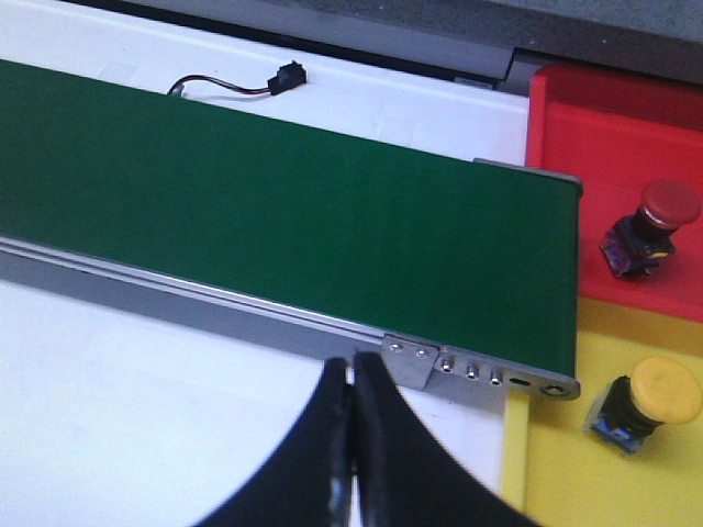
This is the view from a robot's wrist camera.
- estimated depth of the surface at (275, 49): 56.1 cm
- the surface at (330, 499) camera distance: 6.6 cm
- range to the surface at (538, 348): 31.5 cm
